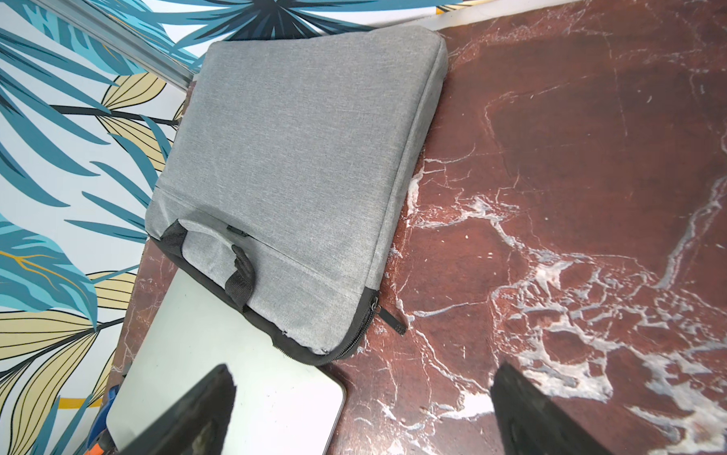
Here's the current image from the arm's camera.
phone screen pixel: no phone screen in this image
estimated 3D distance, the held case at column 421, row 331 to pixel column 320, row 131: not in this picture
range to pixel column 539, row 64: 22.4 centimetres
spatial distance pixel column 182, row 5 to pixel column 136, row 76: 20.2 centimetres
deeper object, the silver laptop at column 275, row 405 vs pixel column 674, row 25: the silver laptop at column 275, row 405
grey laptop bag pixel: column 294, row 151
